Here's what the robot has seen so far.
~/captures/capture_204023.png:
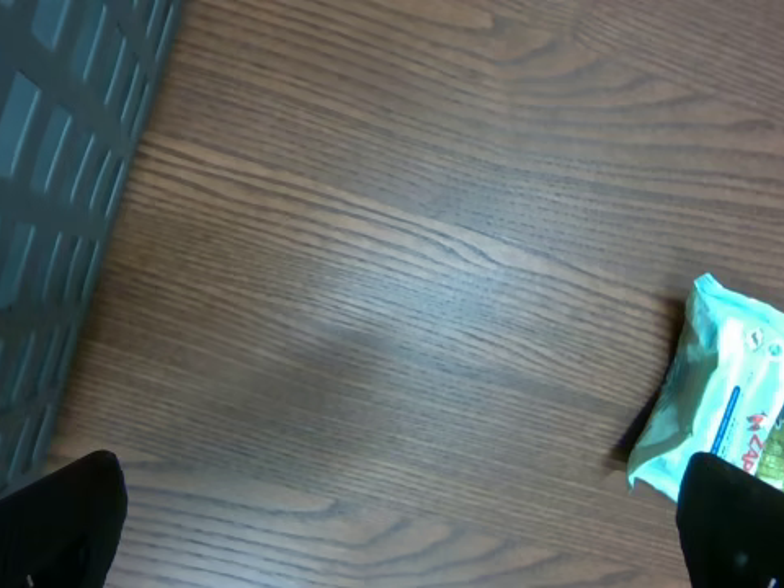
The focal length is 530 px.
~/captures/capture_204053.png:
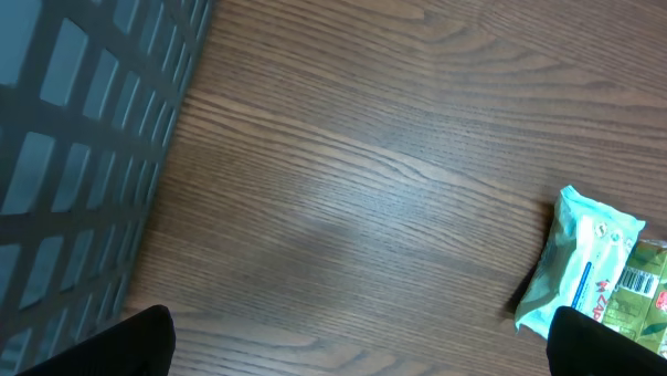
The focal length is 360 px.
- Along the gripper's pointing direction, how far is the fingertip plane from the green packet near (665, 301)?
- 153 mm.
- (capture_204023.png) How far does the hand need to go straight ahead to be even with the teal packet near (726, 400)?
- Approximately 160 mm.
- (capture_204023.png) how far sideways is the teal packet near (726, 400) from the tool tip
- Should be 180 mm to the right.
